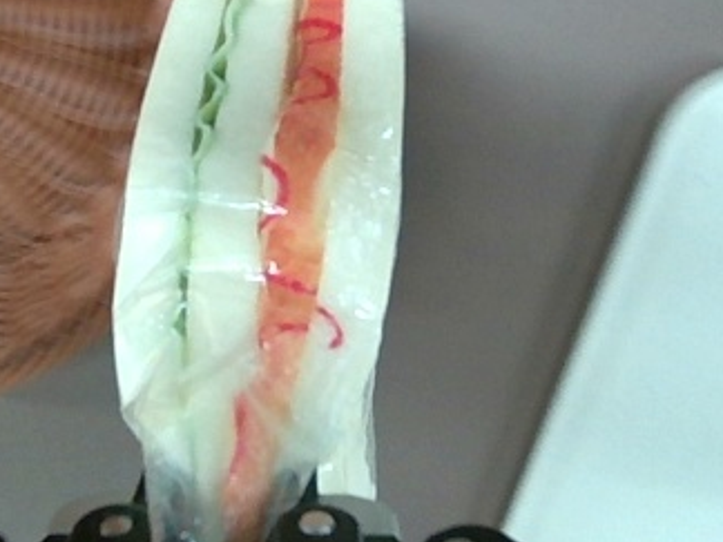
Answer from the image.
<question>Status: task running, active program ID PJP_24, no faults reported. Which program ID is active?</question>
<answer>The active program ID is PJP_24.</answer>
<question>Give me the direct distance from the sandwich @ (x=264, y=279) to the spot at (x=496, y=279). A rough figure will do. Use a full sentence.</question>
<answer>A straight line from the sandwich @ (x=264, y=279) to the spot at (x=496, y=279) would be 22 cm long.</answer>
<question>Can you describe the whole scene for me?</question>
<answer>A wrapped sandwich made with white bread, with green and orange-red layers, is held at the bottom by a dark gripper. Behind it is a plain grey surface, with a ridged brown object on the left. A pale, smooth object with a rounded corner is on the right.</answer>
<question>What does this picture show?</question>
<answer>It shows a gripper holding a sandwich in clear wrapping above a grey surface, with a brown object and a pale object on either side.</answer>
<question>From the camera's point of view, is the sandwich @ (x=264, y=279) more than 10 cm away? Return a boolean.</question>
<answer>true</answer>
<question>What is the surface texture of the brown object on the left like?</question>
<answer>It has a ridged texture with many fine lines.</answer>
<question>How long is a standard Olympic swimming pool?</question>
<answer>An Olympic swimming pool is 50 metres long.</answer>
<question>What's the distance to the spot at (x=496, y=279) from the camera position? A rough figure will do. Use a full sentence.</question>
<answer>The spot at (x=496, y=279) sits 35 cm from the camera.</answer>
